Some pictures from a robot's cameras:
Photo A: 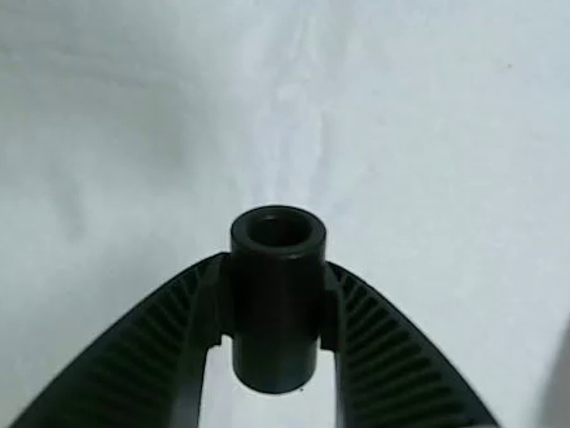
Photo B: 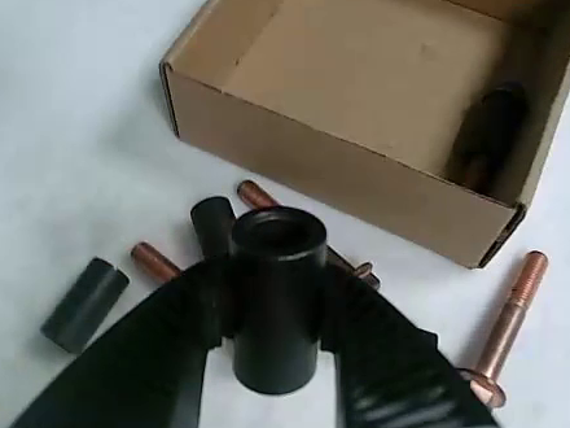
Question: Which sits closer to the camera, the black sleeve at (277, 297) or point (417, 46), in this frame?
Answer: the black sleeve at (277, 297)

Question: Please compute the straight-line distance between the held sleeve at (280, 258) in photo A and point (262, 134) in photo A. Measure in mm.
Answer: approx. 62 millimetres

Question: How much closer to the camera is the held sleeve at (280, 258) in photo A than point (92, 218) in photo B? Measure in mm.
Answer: 138 millimetres

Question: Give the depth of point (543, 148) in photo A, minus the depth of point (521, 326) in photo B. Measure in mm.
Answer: -60 millimetres

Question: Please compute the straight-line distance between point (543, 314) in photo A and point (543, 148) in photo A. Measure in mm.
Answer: approx. 55 millimetres

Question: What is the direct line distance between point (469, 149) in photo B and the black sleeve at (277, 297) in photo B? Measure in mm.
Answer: approx. 174 millimetres

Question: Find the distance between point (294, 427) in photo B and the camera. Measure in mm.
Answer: approx. 217 millimetres

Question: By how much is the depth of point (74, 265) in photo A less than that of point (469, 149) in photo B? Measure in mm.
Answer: 87 millimetres

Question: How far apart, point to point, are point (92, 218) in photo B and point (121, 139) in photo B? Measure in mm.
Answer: approx. 43 millimetres

